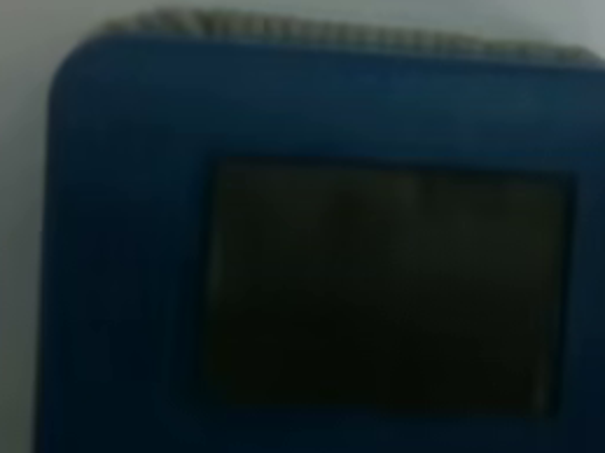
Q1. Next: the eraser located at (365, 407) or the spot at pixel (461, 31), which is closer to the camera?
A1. eraser located at (365, 407)

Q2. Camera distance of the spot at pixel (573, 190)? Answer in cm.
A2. 11.2

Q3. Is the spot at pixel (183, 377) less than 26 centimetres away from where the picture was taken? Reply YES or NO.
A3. YES.

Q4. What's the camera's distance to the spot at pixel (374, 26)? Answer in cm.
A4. 13.5

